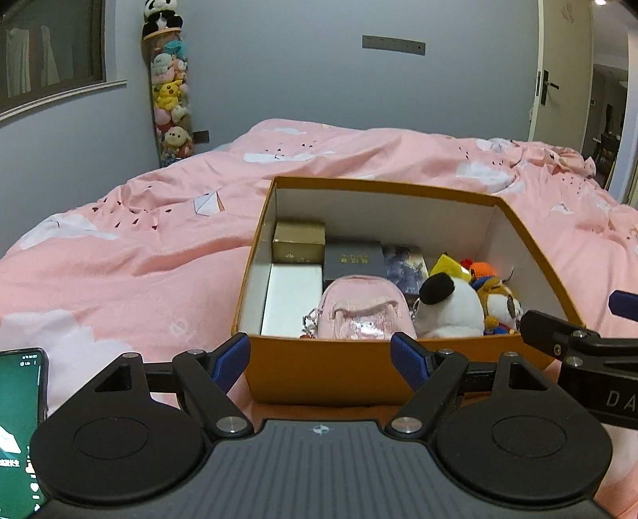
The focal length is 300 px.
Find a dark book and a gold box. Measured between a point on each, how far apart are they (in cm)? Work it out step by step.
Dark book: at (353, 260), depth ≈ 35.0 cm
Gold box: at (299, 242), depth ≈ 33.4 cm
Difference across the image ≈ 6.5 cm
Depth difference = 35.0 − 33.4 = 1.6 cm
Straight-line distance = √(difference across the image² + depth difference²) = √(6.5² + 1.6²) = 6.7 cm
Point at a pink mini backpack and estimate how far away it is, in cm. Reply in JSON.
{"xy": [365, 315], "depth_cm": 26.3}
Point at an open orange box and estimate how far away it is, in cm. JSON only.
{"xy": [319, 371], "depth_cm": 20.4}
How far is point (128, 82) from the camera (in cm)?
128.3
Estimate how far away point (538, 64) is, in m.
1.29
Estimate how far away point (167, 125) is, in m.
1.64
